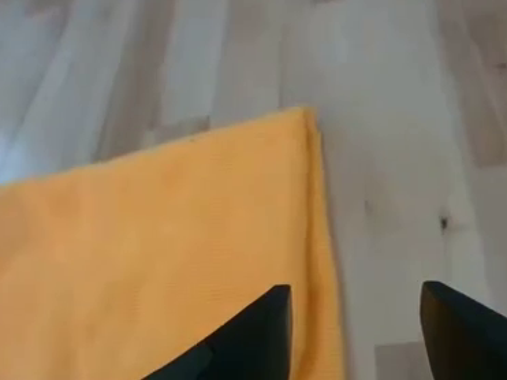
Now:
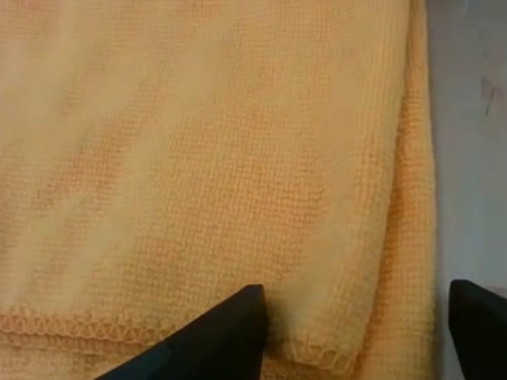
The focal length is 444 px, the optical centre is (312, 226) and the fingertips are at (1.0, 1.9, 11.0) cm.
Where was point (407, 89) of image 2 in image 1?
[310, 207]
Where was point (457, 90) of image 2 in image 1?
[346, 214]
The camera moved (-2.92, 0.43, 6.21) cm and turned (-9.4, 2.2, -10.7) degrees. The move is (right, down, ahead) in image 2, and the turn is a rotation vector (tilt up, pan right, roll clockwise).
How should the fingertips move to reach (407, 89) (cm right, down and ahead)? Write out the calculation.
In image 1: (310, 207)
Lens distortion: small
Without the rotation = (310, 207) rotated by (9.4, -2.2, 10.7) degrees = (303, 132)
Parallax in x = 303 − 407 = -104 px
Pixels from centre = 303 − 312 = -9 px
Depth = (focal length × move right − pixels from centre × move ahead) ÷ parallax = (444 × (-2.92) − (-9) × 6.21) ÷ (-104) = (-1296.48 − (-55.89)) ÷ (-104) = -1240.59 ÷ (-104) = 11.9 cm
Right of the camera = (x − centre x) × depth ÷ focal length = (407 − 312) × 11.9 ÷ 444 = 2.5 cm
Down from the camera = (y − centre y) × depth ÷ focal length = (89 − 226) × 11.9 ÷ 444 = -3.7 cm
From the fingertips = (right, down, depth) − fingertips = (2.5, -3.7, 11.9) − (1.0, 1.9, 11.0) = (1.5, -5.6, 0.9) cm
Would closing now pinch that exact spot? no
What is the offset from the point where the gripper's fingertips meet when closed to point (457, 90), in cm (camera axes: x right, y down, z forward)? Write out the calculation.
In image 1: (346, 214)
Lens distortion: small
Without the rotation = (346, 214) rotated by (9.4, -2.2, 10.7) degrees = (338, 146)
Parallax in x = 338 − 457 = -119 px
Pixels from centre = 338 − 312 = 26 px
Depth = (focal length × move right − pixels from centre × move ahead) ÷ parallax = (444 × (-2.92) − 26 × 6.21) ÷ (-119) = (-1296.48 − 161.46) ÷ (-119) = -1457.94 ÷ (-119) = 12.3 cm
Right of the camera = (x − centre x) × depth ÷ focal length = (457 − 312) × 12.3 ÷ 444 = 4.0 cm
Down from the camera = (y − centre y) × depth ÷ focal length = (90 − 226) × 12.3 ÷ 444 = -3.8 cm
From the fingertips = (right, down, depth) − fingertips = (4.0, -3.8, 12.3) − (1.0, 1.9, 11.0) = (3.0, -5.7, 1.3) cm
Would closing now pinch that exact spot? no
